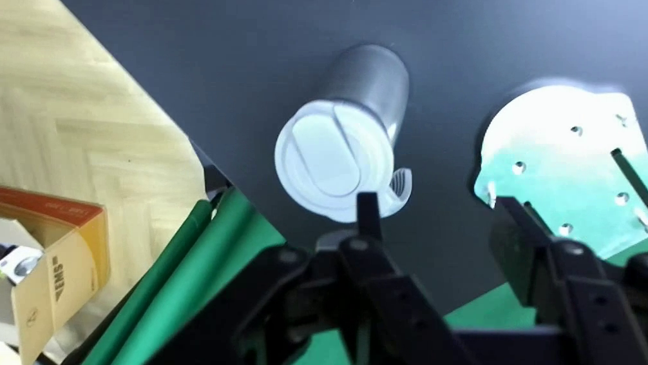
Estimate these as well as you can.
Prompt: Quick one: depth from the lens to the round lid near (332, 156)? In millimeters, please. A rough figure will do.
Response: About 338 millimeters

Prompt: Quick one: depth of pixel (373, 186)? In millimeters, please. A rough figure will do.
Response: About 345 millimeters

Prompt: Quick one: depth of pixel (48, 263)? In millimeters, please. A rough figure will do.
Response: About 1422 millimeters

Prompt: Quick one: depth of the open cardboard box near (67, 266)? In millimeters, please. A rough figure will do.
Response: About 1516 millimeters

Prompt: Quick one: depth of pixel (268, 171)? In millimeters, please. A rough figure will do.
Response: About 629 millimeters

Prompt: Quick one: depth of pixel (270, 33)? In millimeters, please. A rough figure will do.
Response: About 549 millimeters

